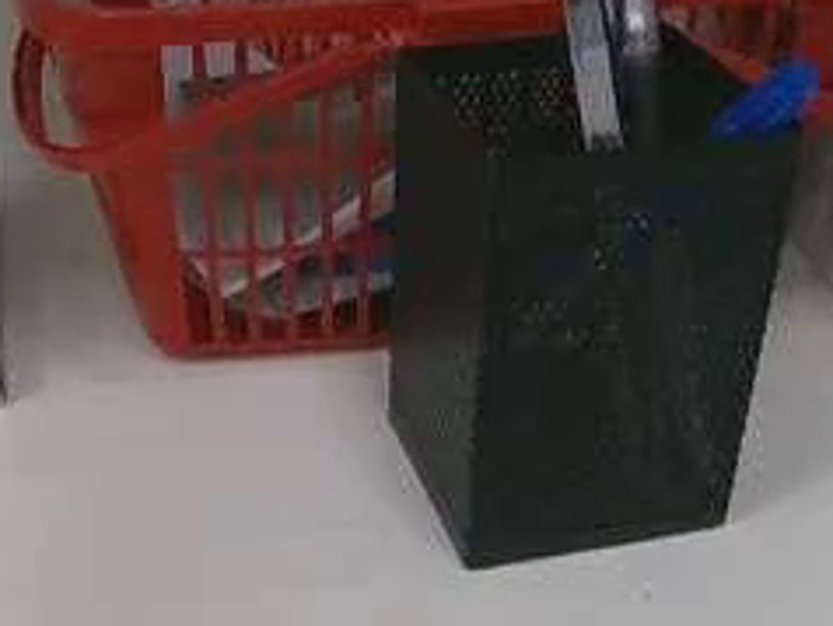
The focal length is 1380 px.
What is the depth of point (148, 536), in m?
0.36
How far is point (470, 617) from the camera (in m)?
0.33
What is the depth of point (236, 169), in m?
0.37
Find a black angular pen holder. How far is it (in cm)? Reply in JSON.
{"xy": [582, 292], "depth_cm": 30.3}
